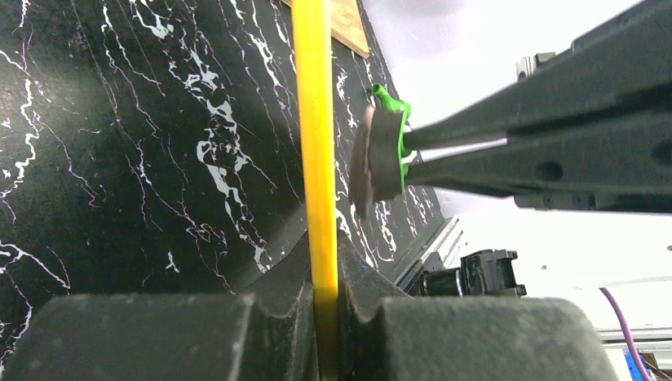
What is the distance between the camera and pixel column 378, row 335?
Pixel column 378, row 335 sits about 3.6cm away.
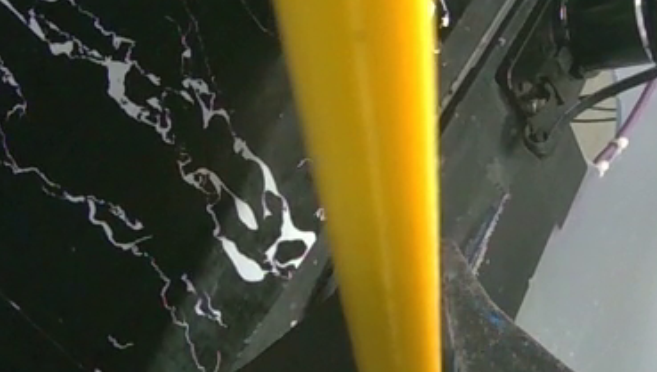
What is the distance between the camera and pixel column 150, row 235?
Pixel column 150, row 235 sits about 28.0cm away.
